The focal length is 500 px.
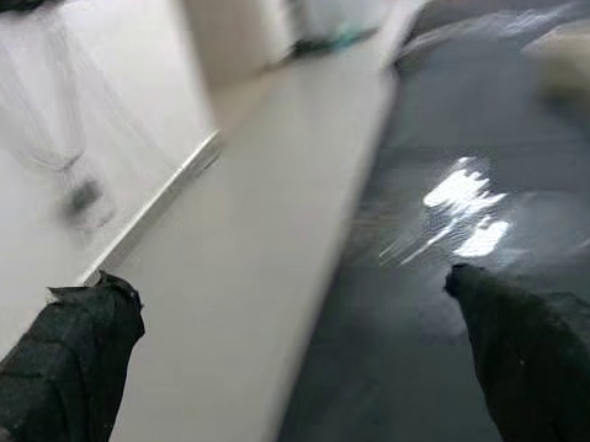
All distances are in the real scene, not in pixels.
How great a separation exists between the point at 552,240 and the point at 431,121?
0.694 feet

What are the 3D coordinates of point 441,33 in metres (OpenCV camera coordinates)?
(0.214, -0.274, 0.765)

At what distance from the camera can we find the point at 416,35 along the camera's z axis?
79.9cm

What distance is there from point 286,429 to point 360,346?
56 mm

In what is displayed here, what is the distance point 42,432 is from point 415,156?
391 millimetres

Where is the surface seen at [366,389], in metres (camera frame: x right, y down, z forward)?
(0.031, 0.075, 0.219)

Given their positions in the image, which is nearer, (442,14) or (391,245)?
(391,245)

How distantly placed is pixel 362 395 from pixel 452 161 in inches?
9.48

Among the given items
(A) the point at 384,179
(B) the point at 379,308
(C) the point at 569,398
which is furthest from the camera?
(A) the point at 384,179

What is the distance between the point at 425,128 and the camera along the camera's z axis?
0.469 meters

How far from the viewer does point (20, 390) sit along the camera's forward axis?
61 millimetres

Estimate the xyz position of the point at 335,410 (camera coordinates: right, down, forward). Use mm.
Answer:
(17, 82, 213)

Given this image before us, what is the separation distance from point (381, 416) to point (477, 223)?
0.538ft

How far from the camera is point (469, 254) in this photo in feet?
0.976

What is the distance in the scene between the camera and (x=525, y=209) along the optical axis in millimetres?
331

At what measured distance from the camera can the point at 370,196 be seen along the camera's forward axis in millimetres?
376

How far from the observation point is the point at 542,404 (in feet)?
0.247

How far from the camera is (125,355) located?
9.1cm

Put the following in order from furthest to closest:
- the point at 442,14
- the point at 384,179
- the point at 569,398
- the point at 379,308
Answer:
the point at 442,14 → the point at 384,179 → the point at 379,308 → the point at 569,398

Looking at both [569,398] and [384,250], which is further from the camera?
[384,250]

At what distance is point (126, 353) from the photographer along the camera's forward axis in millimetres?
92

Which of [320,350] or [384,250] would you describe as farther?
[384,250]

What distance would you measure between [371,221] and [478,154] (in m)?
0.124
